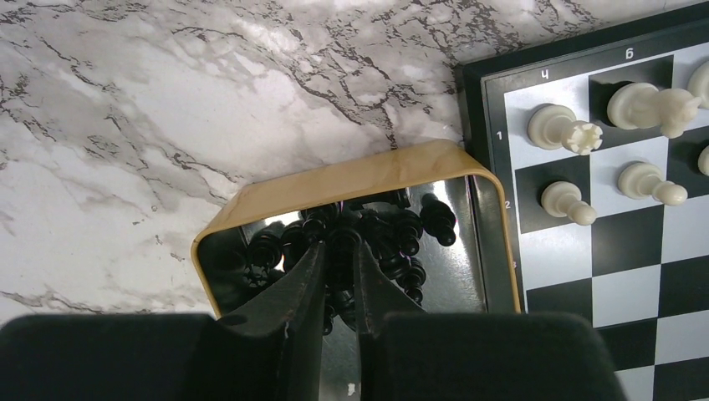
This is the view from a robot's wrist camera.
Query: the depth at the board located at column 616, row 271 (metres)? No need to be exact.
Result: 0.17
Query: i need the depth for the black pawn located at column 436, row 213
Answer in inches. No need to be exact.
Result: 7
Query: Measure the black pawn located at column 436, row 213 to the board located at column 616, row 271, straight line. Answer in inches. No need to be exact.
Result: 4
